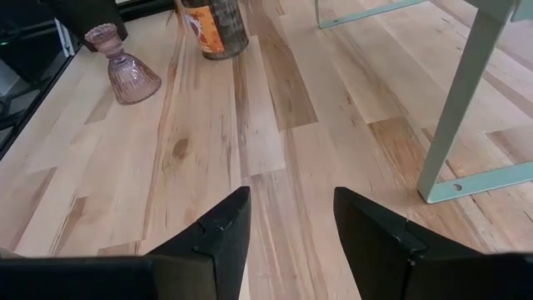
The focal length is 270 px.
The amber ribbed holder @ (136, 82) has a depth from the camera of 14.6 in.
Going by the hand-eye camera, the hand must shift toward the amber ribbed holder up.
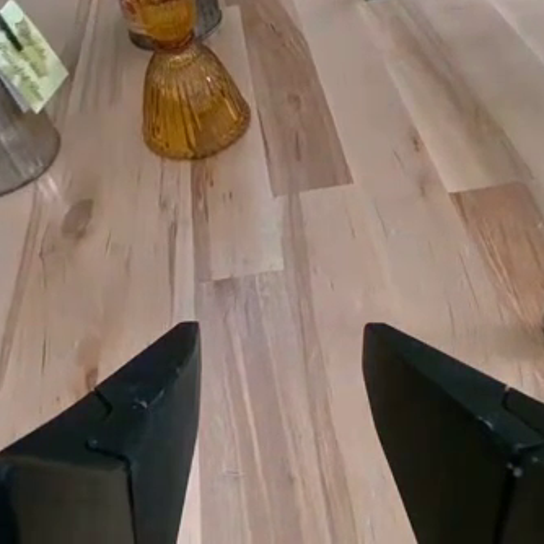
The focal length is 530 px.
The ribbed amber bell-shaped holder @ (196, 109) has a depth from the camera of 12.1 in.
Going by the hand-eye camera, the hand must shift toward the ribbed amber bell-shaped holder up.
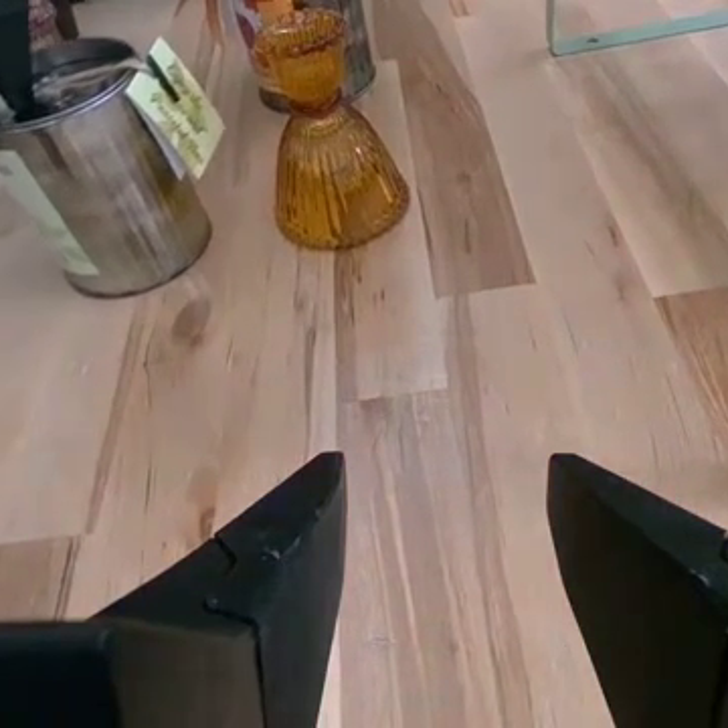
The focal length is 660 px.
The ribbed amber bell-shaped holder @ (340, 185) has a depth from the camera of 12.1 in.
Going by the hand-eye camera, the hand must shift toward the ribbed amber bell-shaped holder up.
